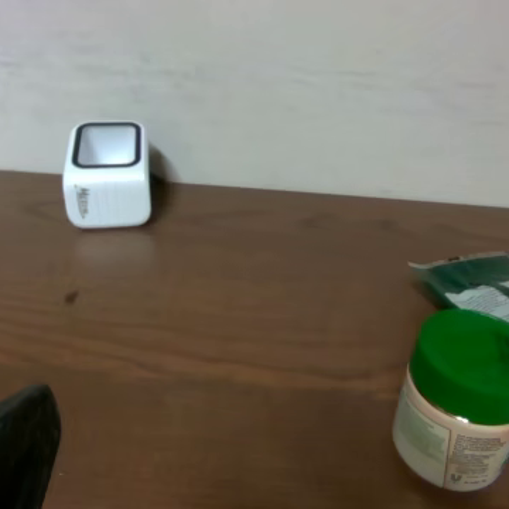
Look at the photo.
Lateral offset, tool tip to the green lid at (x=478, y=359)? 3.9 inches to the right
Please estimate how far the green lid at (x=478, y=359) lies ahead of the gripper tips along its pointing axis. 4.7 inches
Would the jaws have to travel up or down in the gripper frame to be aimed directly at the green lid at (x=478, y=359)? down
